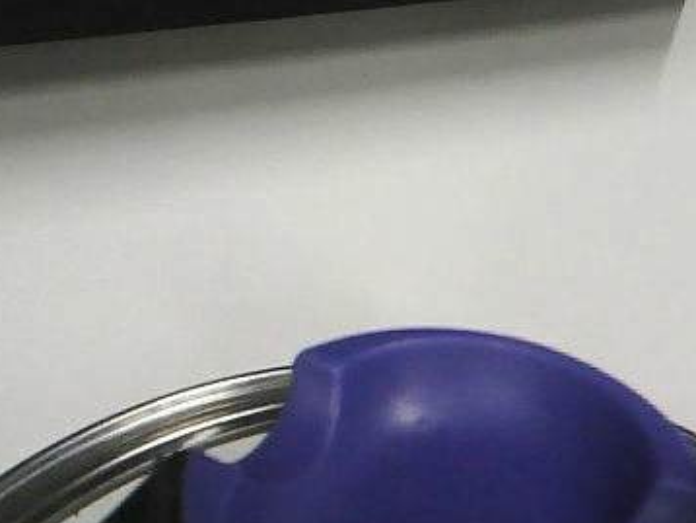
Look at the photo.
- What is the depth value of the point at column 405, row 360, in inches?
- 5.1 inches
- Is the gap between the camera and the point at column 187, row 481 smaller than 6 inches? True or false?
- true
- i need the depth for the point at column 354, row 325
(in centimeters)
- 47.7 centimeters
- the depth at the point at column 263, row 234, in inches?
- 17.4 inches
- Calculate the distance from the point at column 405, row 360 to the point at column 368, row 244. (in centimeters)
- 33.5 centimeters
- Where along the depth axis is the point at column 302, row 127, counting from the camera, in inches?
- 17.0 inches
